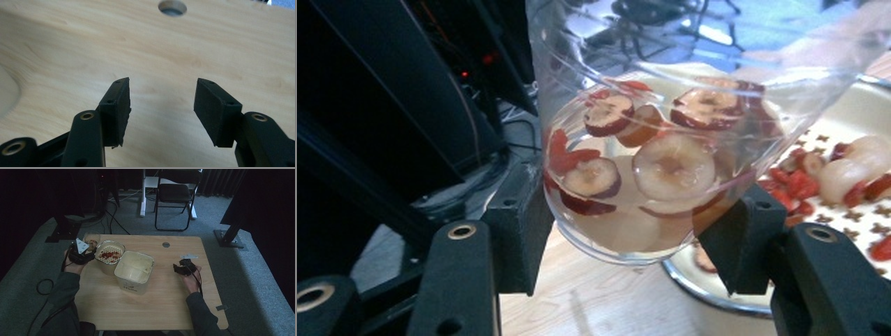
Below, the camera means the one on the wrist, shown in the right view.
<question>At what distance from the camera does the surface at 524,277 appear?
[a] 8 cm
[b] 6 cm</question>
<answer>a</answer>
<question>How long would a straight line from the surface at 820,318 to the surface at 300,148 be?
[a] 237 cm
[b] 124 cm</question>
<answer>b</answer>
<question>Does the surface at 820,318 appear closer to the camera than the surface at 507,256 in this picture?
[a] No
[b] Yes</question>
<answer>b</answer>
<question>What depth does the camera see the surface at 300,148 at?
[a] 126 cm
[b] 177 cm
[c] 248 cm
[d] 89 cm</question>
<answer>d</answer>
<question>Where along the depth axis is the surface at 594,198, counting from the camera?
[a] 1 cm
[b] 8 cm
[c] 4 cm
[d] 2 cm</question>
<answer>b</answer>
